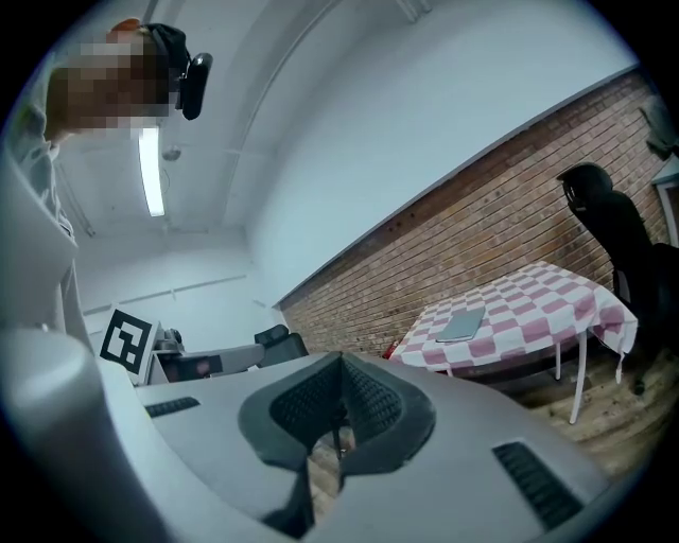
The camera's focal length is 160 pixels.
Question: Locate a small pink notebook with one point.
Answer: small pink notebook not visible

Question: Locate the notebook and estimate the distance from the camera (metres).
Answer: (463,325), 0.53 m

Question: Point (417,288) — depth in metres?
Answer: 1.10 m

Question: Distance of point (444,239) from the lens in metres?
Answer: 0.92 m

